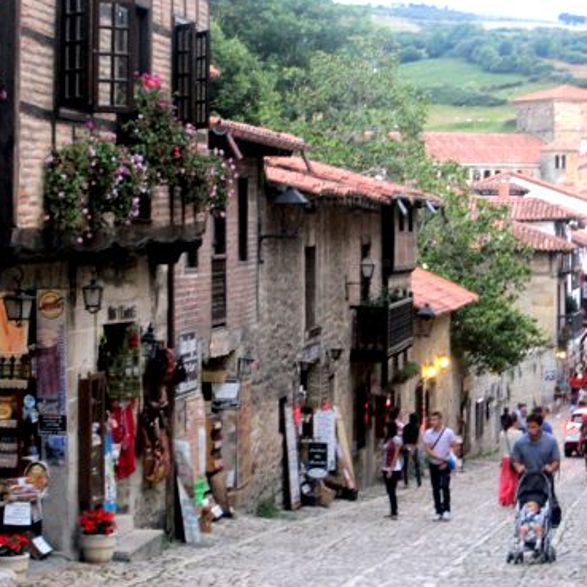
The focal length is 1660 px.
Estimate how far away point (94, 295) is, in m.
17.609
